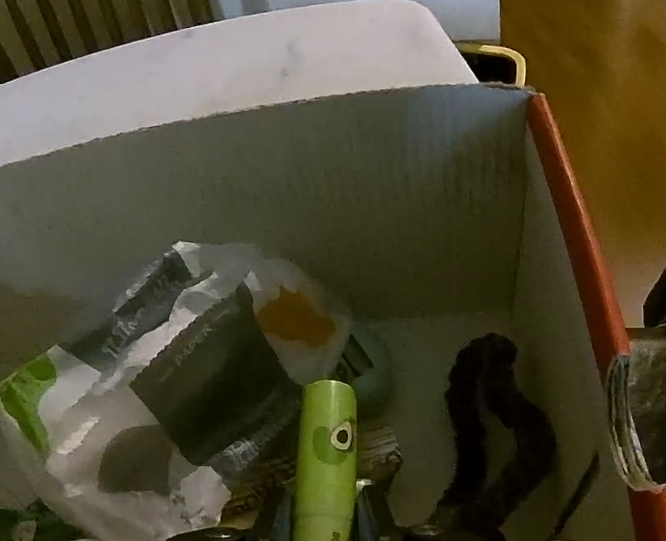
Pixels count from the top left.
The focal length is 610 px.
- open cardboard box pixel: (203, 184)
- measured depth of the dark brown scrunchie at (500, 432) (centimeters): 19.3
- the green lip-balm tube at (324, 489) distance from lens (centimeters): 13.3
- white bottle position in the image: Not in the image.
